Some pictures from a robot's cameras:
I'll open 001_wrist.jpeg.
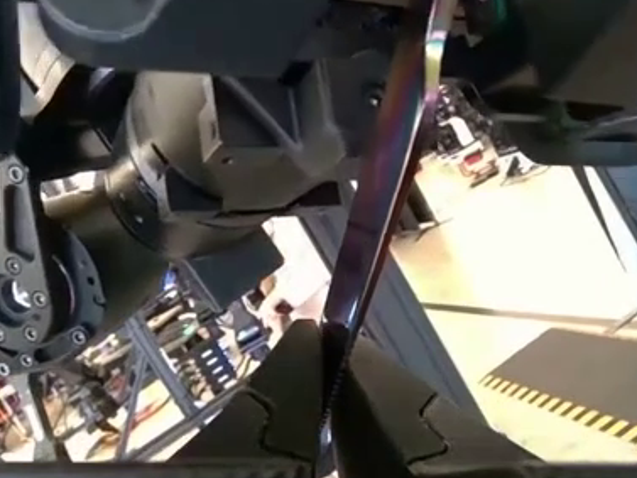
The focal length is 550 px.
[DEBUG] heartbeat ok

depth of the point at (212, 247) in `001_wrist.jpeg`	202 millimetres.
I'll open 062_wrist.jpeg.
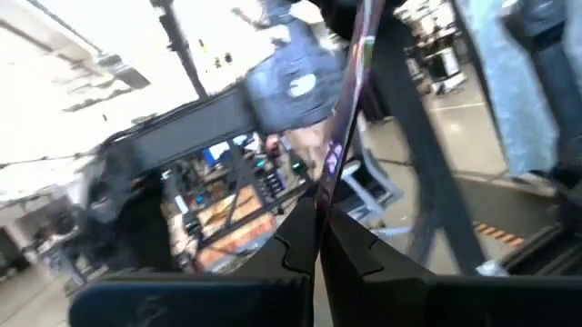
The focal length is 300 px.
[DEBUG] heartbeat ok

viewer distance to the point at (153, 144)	264 millimetres.
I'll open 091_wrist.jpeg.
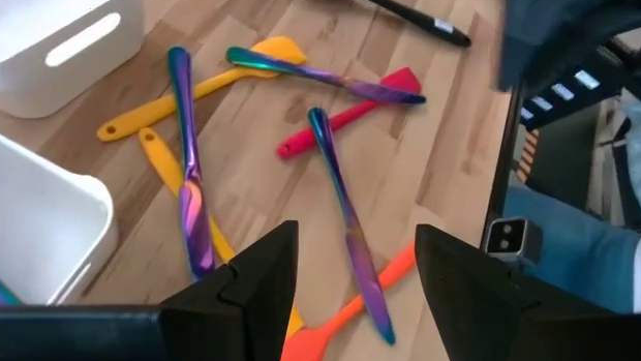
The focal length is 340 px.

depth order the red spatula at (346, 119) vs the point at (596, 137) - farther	The point at (596, 137).
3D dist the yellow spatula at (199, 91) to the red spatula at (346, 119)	146 millimetres.
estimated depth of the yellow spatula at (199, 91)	300 millimetres.
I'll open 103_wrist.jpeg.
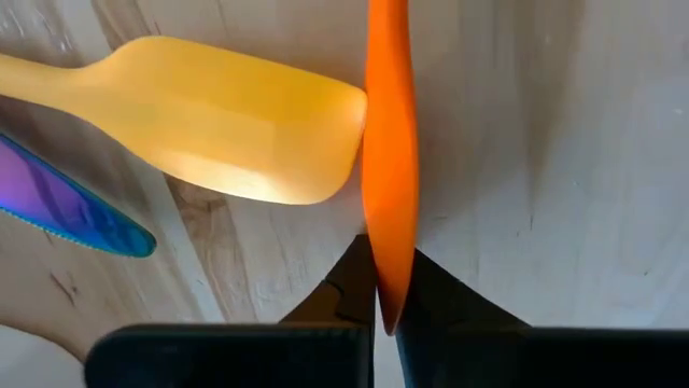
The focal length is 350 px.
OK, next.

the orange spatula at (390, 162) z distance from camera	75 millimetres.
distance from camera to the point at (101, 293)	106 millimetres.
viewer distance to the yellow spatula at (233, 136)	77 millimetres.
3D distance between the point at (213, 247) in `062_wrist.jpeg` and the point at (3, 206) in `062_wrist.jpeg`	3277 millimetres.
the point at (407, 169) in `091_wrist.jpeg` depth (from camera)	367 millimetres.
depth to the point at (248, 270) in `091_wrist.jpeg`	71 millimetres.
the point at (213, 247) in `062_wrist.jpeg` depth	1494 millimetres.
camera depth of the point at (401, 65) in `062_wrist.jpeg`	322 millimetres.
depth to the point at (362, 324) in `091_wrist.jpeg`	299 millimetres.
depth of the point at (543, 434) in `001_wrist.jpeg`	2134 millimetres.
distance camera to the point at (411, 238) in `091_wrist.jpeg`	344 millimetres.
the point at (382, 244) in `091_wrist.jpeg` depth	329 millimetres.
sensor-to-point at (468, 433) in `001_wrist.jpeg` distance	64 millimetres.
